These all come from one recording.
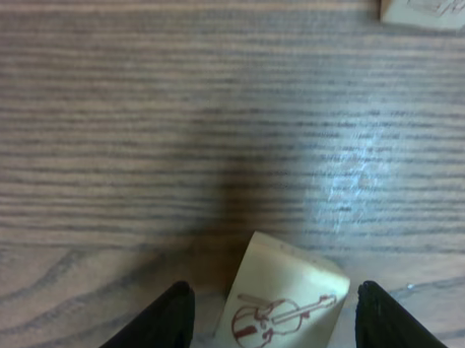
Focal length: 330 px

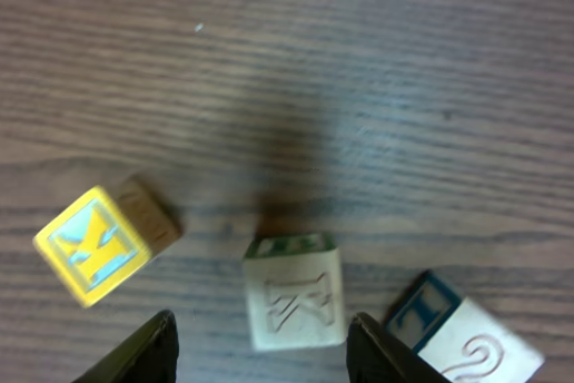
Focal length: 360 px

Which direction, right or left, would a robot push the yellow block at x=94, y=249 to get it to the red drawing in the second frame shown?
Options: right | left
right
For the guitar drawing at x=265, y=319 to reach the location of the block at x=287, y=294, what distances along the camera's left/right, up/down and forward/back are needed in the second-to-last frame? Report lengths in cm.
right 0.6 centimetres / up 0.7 centimetres / back 0.0 centimetres
